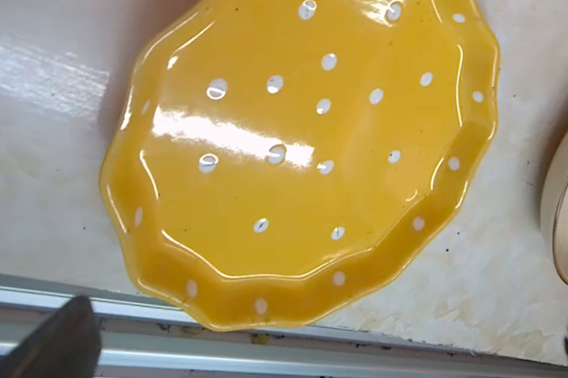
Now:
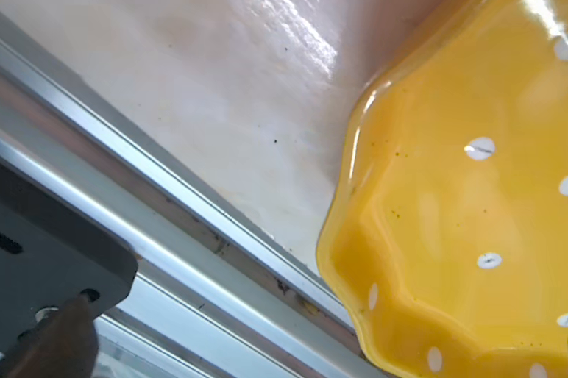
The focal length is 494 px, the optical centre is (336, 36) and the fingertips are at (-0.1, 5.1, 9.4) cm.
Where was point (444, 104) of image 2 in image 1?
[169, 151]
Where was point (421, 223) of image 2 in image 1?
[203, 226]
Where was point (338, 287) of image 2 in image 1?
[160, 294]
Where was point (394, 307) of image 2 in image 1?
[218, 288]
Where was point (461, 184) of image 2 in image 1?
[212, 189]
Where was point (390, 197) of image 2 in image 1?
[171, 222]
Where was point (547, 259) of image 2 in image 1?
[295, 202]
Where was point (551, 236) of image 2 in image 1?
[286, 189]
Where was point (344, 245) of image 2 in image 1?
[150, 266]
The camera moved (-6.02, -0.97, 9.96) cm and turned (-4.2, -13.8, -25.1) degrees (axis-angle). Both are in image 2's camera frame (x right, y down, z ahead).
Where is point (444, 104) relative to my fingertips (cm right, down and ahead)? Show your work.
Same point in image 1: (169, 151)
Lens distortion: small
With the camera's turn undone = (169, 151) rotated by (4.2, 13.8, 25.1) degrees = (269, 58)
Shift in x = 269 - 444 = -175 px
Pixels from centre = 269 - 336 = -67 px
Depth = (focal length · move right - pixels from centre · move ahead) / shift = (494 · (-6.02) - (-67) · 9.96) / (-175) = (-2973.88 - (-667.32)) / (-175) = -2306.56 / (-175) = 13.2 cm
Right of the camera = (x - centre x) · depth / focal length = (444 - 336) · 13.2 / 494 = 2.9 cm
Down from the camera = (y - centre y) · depth / focal length = (104 - 36) · 13.2 / 494 = 1.8 cm
Offset = (right, down, depth) - fingertips = (2.9, 1.8, 13.2) - (-0.1, 5.1, 9.4) = (3.0, -3.3, 3.8) cm
Is that point where the fingertips would close? no
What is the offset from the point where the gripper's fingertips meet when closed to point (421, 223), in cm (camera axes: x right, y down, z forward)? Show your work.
Same point in image 1: (203, 226)
Lens distortion: small
With the camera's turn undone = (203, 226) rotated by (4.2, 13.8, 25.1) degrees = (268, 134)
Shift in x = 268 - 421 = -153 px
Pixels from centre = 268 - 336 = -68 px
Depth = (focal length · move right - pixels from centre · move ahead) / shift = (494 · (-6.02) - (-68) · 9.96) / (-153) = (-2973.88 - (-677.28)) / (-153) = -2296.6 / (-153) = 15.0 cm
Right of the camera ≈ 2.6 cm
Down from the camera ≈ 5.3 cm
Offset = (right, down, depth) - fingertips = (2.6, 5.3, 15.0) - (-0.1, 5.1, 9.4) = (2.7, 0.2, 5.6) cm
Is that point where the fingertips would close? no
